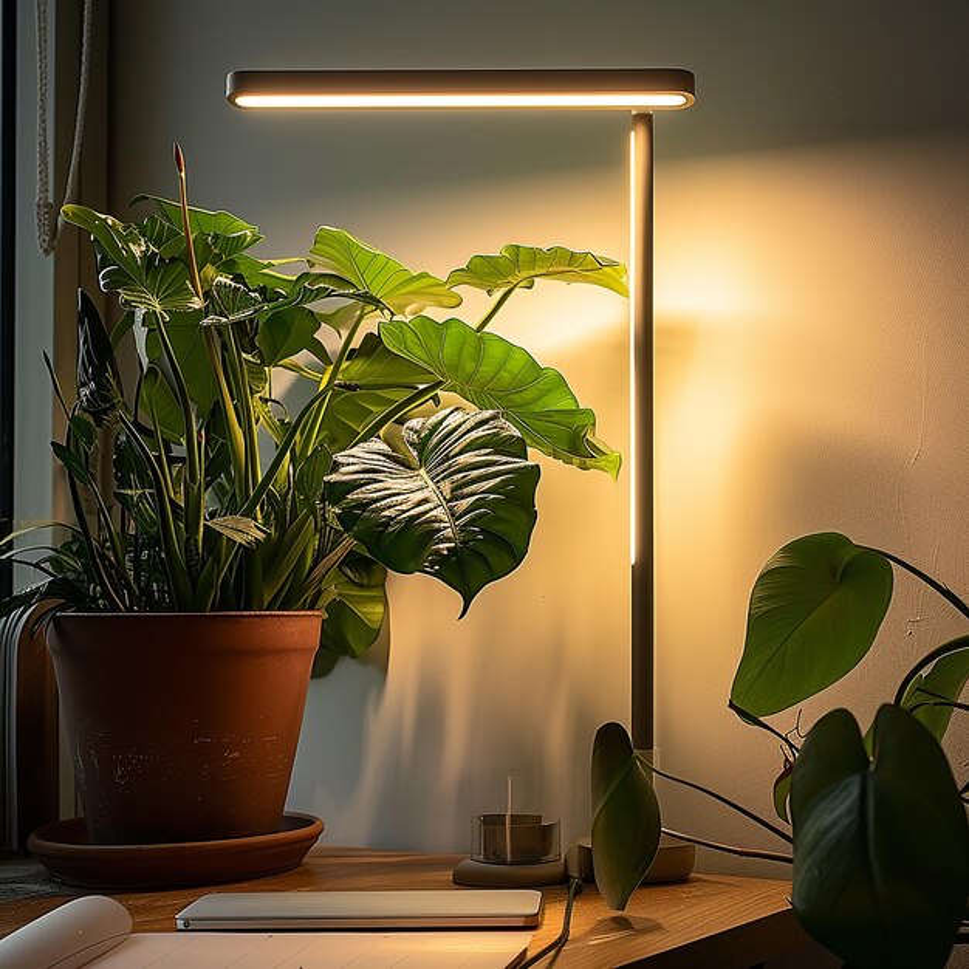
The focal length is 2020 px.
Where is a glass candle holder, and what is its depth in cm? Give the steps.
Pixel: (514, 839)
Opposite edges: (471, 838), (559, 841)
Size in pixels = sqrt((559 - 471)^2 + (841 - 838)^2) = 88 px
Real size ≈ 7.2 cm
Distance = focal length * real size / size in pixels = 2020 * 7.2 / 88 = 165.3 cm
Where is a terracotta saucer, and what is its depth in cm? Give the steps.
Pixel: (172, 856)
Opposite edges: (39, 859), (315, 841)
Size in pixels = sqrt((315 - 39)^2 + (859 - 841)^2) = 277 px
Real size ≈ 22.1 cm
Distance = focal length * real size / size in pixels = 2020 * 22.1 / 277 = 161.2 cm
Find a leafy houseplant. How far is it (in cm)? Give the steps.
Pixel: (290, 469)
Opposite edges: (6, 604), (624, 274)
Size in pixels = sqrt((624 - 6)^2 + (604 - 274)^2) = 701 px
Real size ≈ 59.2 cm
Distance = focal length * real size / size in pixels = 2020 * 59.2 / 701 = 170.6 cm
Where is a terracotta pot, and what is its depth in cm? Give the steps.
Pixel: (181, 719)
Opposite edges: (73, 753), (308, 681)
Size in pixels = sqrt((308 - 73)^2 + (753 - 681)^2) = 246 px
Real size ≈ 19.9 cm
Distance = focal length * real size / size in pixels = 2020 * 19.9 / 246 = 163.4 cm
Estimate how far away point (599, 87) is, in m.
1.647
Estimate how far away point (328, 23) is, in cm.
199.0
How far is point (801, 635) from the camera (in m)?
1.460
